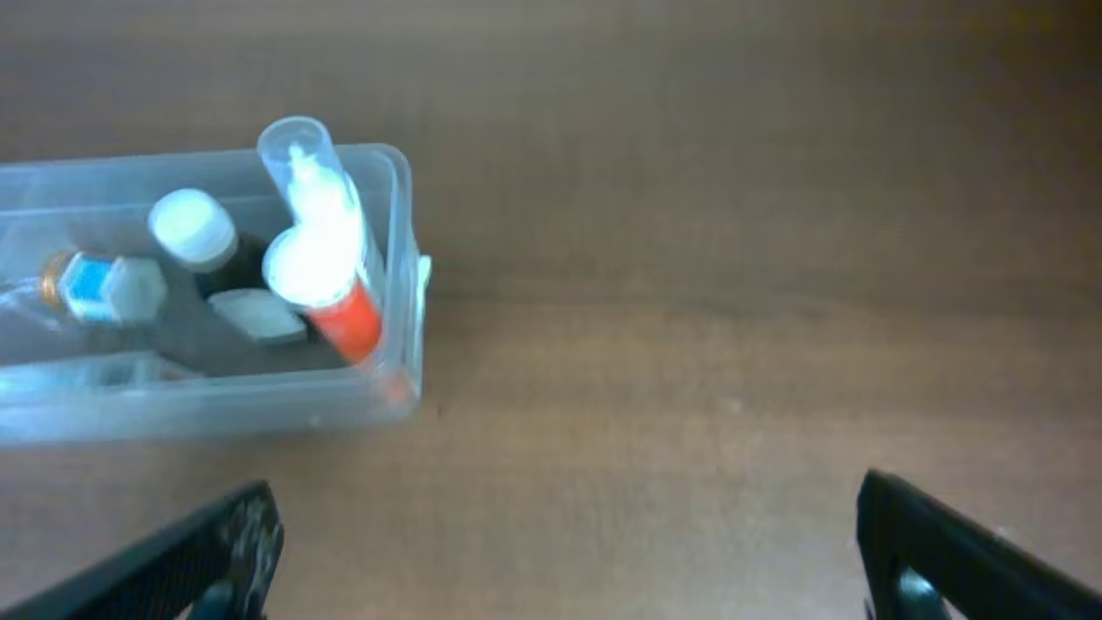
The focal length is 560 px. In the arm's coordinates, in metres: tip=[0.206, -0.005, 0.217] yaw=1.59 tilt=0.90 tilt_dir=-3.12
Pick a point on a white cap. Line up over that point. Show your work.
White cap: pixel (193, 229)
Going straight down, the gripper lands at: (547, 565)
Error right in the picture ~ -0.162 m
Error up in the picture ~ 0.134 m
Picture right, in the arm's axes = (cos(yaw), sin(yaw)) = (cos(1.59), sin(1.59)) = (-0.019, 1.000)
Picture up, in the arm's axes = (-sin(yaw), cos(yaw)) = (-1.000, -0.019)
Move = error right * picture right + error up * picture up = -0.162 * (-0.019, 1.000) + 0.134 * (-1.000, -0.019) = (-0.131, -0.165) m
New position = tip + move = (0.206, -0.005) + (-0.131, -0.165) = (0.075, -0.170) m
Length of the move = sqrt((-0.131)**2 + (-0.165)**2) = 0.211 m
Lined up before the move (within 0.02 m)? 0.211 >= 0.02, so no
